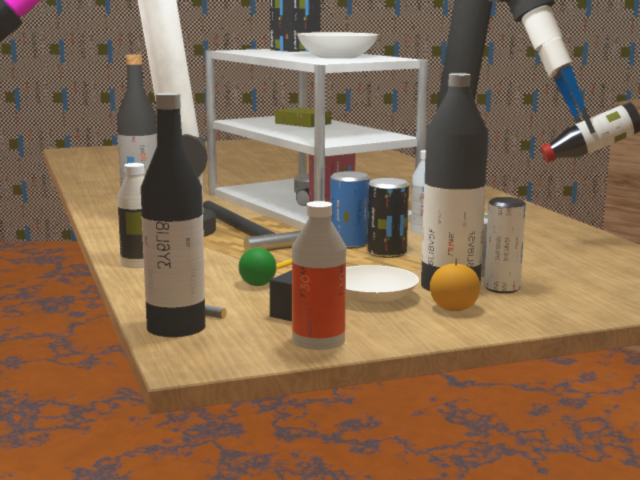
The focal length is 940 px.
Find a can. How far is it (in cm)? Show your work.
Position in the image: (350, 207)
Opposite edges: (347, 248), (350, 172)
Apparent span = √((350 − 347)² + (248 − 172)²) = 76 px
Real span ≈ 12.8 cm
Depth = focal length × real span ÷ apparent span = 940 × 12.8 ÷ 76 = 158.3 cm
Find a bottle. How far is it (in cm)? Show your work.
Position in the image: (318, 282)
Opposite edges: (319, 201), (319, 349)
Apparent span = 349 − 201 = 148 px
Real span ≈ 18.1 cm
Depth = focal length × real span ÷ apparent span = 940 × 18.1 ÷ 148 = 115.0 cm
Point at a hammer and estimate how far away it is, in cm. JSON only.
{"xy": [253, 230], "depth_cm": 163.5}
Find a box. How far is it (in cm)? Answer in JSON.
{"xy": [299, 117], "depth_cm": 188.7}
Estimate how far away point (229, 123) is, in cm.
192.7
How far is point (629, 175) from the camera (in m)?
3.069
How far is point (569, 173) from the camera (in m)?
4.475
